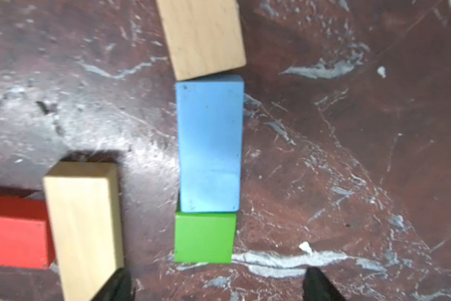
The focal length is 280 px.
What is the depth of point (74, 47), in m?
0.12
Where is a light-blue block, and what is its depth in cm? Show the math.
Position in the image: (209, 99)
Edges: (209, 76), (209, 212)
Size in pixels = 212 − 76 = 136 px
Real size ≈ 6.1 cm
Depth = focal length × real size / size in pixels = 280 × 6.1 / 136 = 12.6 cm
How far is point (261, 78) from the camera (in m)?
0.13
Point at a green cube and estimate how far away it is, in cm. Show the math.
Position in the image: (204, 232)
Edges: (175, 236), (234, 238)
Size in pixels = √((234 − 175)² + (238 − 236)²) = 59 px
Real size ≈ 3.0 cm
Depth = focal length × real size / size in pixels = 280 × 3.0 / 59 = 14.2 cm
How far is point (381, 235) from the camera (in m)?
0.17
